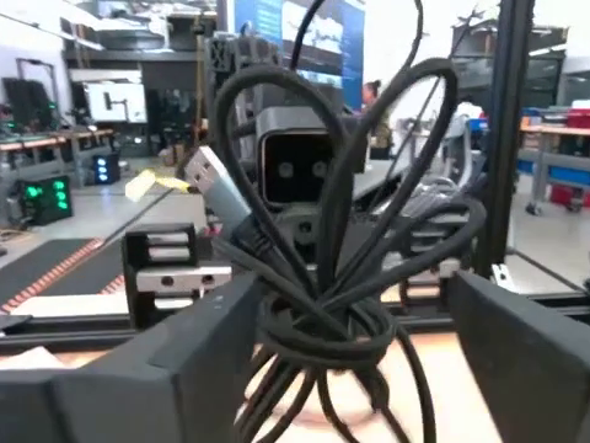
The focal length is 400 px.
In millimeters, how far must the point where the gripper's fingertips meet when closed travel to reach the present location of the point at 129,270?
139

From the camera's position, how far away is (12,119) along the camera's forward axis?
15.224 feet

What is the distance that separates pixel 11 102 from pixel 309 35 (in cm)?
489.1

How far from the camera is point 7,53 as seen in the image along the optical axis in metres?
4.771

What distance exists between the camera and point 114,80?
5.450 metres

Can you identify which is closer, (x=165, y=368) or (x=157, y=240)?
(x=165, y=368)

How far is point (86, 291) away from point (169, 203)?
7.796 ft

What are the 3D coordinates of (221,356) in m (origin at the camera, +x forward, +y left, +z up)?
(0.080, 0.015, -0.027)

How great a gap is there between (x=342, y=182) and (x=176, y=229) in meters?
0.122

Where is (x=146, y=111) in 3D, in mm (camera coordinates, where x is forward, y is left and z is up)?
(5634, 2049, 1527)

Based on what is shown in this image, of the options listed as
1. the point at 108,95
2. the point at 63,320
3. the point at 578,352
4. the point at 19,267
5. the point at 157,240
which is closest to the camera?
the point at 578,352

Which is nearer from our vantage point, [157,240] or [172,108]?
[157,240]

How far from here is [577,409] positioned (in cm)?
5.8

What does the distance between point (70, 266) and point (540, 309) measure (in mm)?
3524

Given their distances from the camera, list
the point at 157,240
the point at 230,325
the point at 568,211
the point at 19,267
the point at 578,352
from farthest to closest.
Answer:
the point at 568,211, the point at 19,267, the point at 157,240, the point at 230,325, the point at 578,352

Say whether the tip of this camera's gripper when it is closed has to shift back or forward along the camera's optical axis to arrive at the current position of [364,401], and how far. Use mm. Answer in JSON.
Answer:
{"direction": "forward", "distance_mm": 342}

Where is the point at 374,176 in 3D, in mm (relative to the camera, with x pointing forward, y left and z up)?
(1114, -224, 126)

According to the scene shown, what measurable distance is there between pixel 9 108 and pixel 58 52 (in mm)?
1181

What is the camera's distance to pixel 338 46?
4.163ft

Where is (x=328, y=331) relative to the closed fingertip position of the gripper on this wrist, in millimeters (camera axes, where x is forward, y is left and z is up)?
(20, 5, -16)

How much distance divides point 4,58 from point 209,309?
6018 millimetres

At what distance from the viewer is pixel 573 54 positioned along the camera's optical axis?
5063 mm

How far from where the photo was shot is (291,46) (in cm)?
103.2

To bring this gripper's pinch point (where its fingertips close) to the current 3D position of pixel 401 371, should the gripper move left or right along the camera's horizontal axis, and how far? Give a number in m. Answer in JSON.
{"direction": "right", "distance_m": 0.121}

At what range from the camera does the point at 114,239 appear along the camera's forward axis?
374.3 centimetres

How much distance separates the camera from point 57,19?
16.891 ft

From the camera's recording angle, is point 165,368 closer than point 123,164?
Yes
